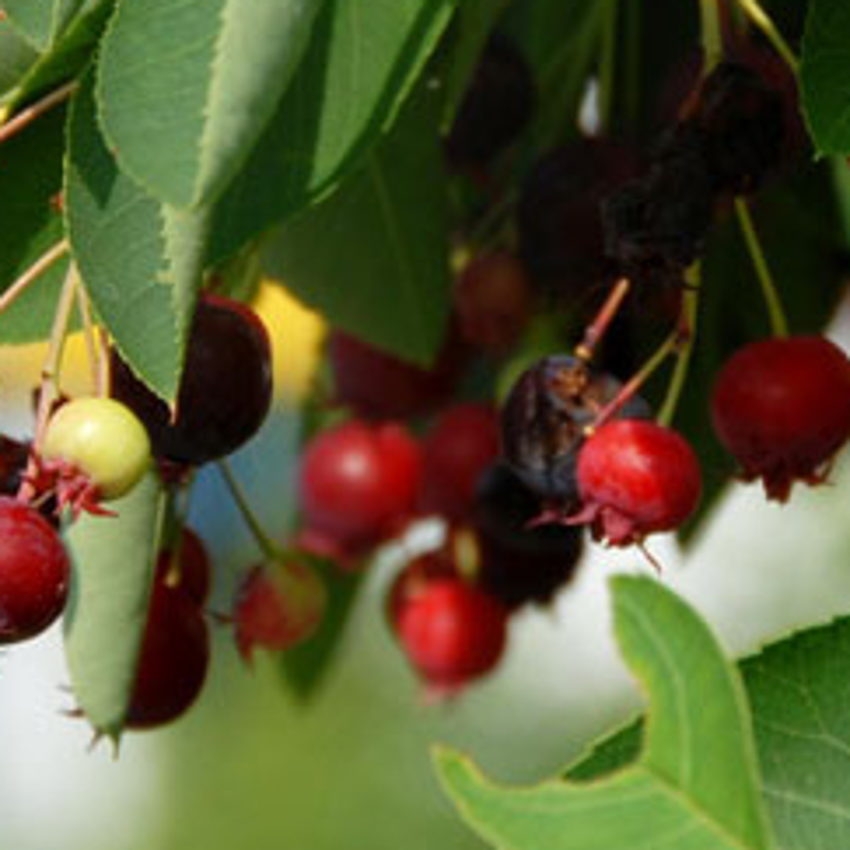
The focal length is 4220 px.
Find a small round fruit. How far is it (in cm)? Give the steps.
Location: (785, 407)
Opposite edges: (750, 477), (820, 337)
Size in the image = sqrt((820 - 750)^2 + (477 - 337)^2) = 157 px
True size ≈ 1.0 cm
Depth = focal length * true size / size in the image = 4220 * 1.0 / 157 = 26.9 cm
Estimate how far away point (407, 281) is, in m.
0.284
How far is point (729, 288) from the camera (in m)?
0.305
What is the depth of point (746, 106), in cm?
26.4
